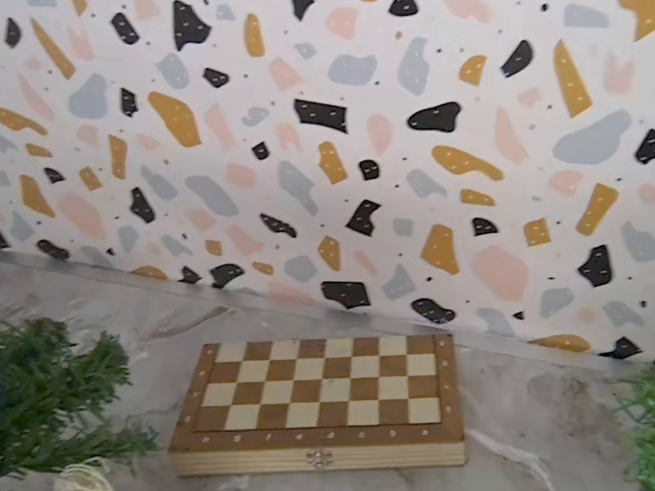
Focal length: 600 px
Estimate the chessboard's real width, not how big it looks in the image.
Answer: ~12.1 cm
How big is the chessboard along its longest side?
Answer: ~23.9 cm
